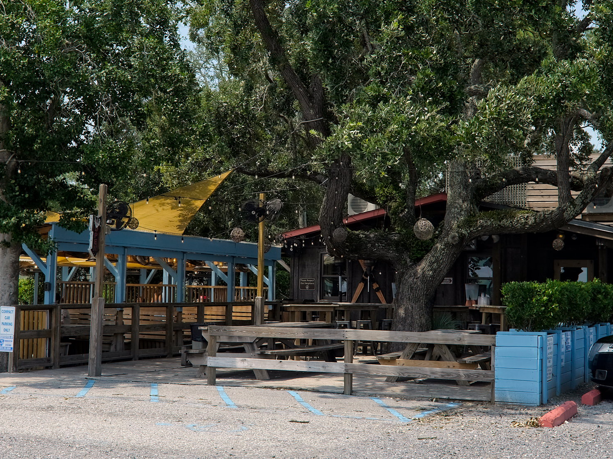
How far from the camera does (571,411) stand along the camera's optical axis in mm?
10618

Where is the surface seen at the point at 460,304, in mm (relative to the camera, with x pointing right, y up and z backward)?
(4184, -2031, -22847)

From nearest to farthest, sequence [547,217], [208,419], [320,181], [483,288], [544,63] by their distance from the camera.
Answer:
[208,419]
[544,63]
[547,217]
[320,181]
[483,288]

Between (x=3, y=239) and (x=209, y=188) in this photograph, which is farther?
(x=209, y=188)

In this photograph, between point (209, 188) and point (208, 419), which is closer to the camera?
point (208, 419)

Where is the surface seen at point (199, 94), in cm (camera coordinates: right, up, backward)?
(-220, 277, -1713)

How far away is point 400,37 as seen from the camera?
13.9 metres

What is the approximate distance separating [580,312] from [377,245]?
4403 millimetres

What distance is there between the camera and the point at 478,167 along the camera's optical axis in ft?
55.2

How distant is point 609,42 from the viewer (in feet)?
40.5

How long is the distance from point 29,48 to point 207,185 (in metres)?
6.85

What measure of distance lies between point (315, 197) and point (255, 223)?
2134 cm

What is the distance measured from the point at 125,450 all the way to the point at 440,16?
8.58m

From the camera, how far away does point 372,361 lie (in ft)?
58.3

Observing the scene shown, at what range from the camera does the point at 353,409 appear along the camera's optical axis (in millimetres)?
11297

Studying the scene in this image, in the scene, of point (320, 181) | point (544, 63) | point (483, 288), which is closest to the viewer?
point (544, 63)

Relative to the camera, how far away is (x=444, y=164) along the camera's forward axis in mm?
15947

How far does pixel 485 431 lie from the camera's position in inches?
377

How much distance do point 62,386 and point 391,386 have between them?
531 cm

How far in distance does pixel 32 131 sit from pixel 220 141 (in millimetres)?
5886

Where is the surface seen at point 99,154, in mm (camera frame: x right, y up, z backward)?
(-3543, 1278, -14306)

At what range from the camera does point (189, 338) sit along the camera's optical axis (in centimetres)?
1958

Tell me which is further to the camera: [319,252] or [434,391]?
[319,252]
